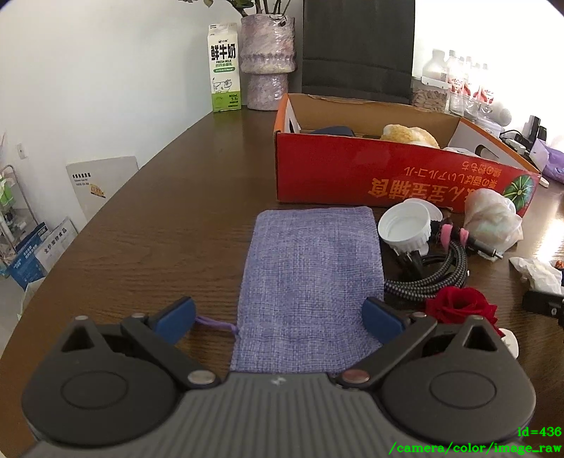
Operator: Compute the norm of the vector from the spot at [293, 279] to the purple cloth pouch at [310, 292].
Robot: ~1.5 cm.
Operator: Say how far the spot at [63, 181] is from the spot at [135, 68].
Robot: ~68.5 cm.
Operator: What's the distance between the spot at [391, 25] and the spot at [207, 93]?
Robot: ~53.0 cm.
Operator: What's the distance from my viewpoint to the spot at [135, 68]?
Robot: ~61.0 cm.
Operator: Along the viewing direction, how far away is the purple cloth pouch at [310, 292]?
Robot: ~15.5 cm.
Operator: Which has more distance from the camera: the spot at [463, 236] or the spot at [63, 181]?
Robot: The spot at [63, 181].
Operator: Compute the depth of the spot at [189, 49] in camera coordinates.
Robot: ~57.8 cm.
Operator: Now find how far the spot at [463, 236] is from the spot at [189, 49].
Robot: ~77.9 cm.
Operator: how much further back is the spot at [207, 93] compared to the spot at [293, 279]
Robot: ~50.1 cm.
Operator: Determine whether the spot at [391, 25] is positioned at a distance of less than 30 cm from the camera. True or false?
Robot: False.
